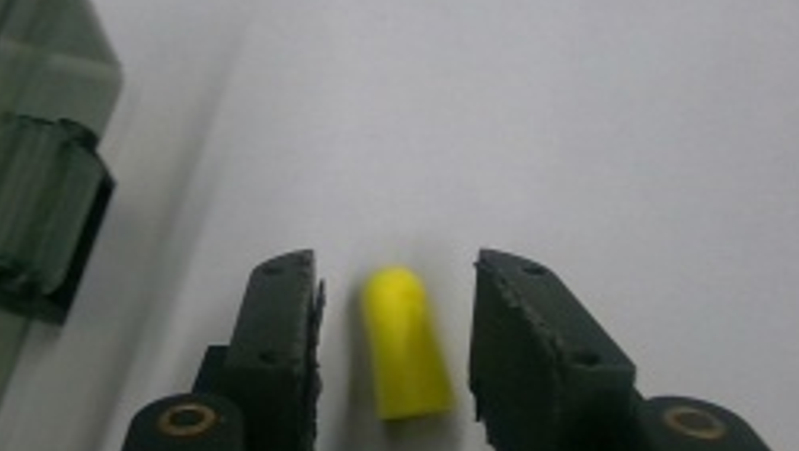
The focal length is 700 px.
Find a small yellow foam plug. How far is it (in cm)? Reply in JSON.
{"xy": [413, 385], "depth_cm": 10.9}
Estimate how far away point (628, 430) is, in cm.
6.8
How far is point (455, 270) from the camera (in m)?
0.13
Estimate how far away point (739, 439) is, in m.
0.07
